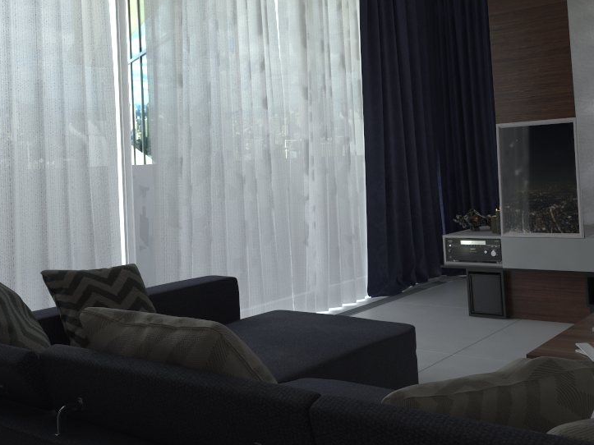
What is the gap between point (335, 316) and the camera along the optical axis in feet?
11.3

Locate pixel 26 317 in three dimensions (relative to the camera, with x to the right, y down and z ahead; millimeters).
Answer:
(-865, 298, 2412)

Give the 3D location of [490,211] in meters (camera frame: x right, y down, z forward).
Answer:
(1.64, -0.09, 6.13)

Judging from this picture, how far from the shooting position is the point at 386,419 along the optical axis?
1.19m

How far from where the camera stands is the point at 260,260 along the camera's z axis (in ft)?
14.9

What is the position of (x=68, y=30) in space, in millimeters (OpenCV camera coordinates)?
(-1135, -949, 3544)

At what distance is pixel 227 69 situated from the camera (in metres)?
4.33

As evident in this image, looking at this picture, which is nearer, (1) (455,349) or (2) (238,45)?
(1) (455,349)

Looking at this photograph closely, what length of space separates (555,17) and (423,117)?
1955 millimetres

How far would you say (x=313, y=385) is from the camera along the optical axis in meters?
2.42

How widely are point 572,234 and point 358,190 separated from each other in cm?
166

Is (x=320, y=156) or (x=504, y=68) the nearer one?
(x=504, y=68)

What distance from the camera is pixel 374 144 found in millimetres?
5526

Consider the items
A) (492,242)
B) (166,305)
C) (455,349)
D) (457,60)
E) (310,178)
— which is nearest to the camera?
(166,305)

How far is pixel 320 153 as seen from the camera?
5.02 m

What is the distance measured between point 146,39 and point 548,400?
314 cm

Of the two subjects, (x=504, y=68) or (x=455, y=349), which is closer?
(x=455, y=349)

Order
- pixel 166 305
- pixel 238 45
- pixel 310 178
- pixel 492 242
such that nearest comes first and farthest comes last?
pixel 166 305 → pixel 238 45 → pixel 492 242 → pixel 310 178

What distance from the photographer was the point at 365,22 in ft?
17.8

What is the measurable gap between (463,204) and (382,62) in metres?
1.45

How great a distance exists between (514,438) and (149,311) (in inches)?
81.4

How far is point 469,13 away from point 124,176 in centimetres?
351

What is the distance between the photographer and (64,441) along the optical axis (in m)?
1.66
